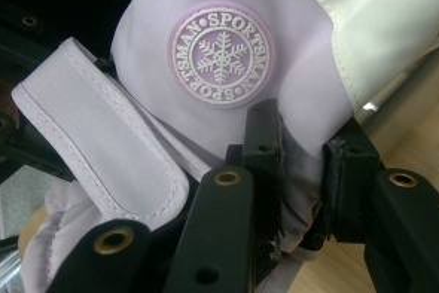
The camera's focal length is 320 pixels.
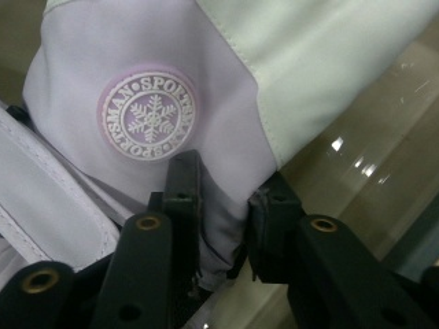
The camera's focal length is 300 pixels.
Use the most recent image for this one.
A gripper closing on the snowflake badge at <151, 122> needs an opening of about 1.0 in.
